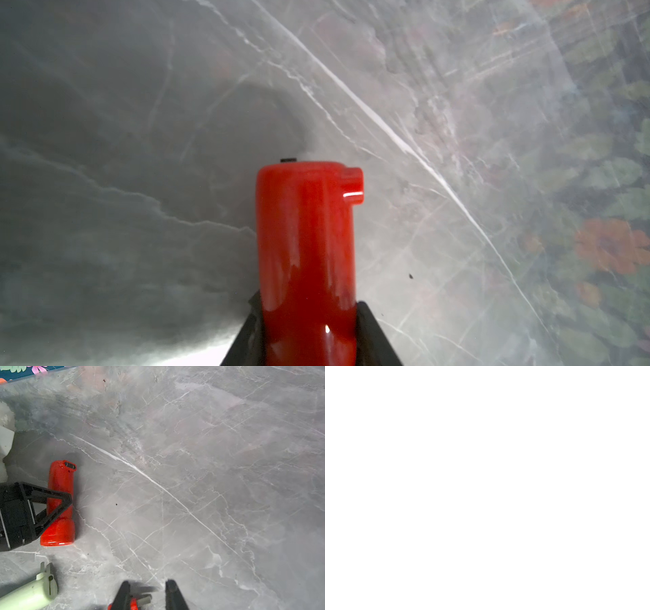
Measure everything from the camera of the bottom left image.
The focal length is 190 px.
Prompt: How far ahead of your fingertips is the flashlight located at column 59, row 478, counting only the way the gripper faces?
Response: Around 7.9 inches to go.

Prompt: Operator check: the flashlight located at column 59, row 478 left or right of TCP?
Response: I'd say left.

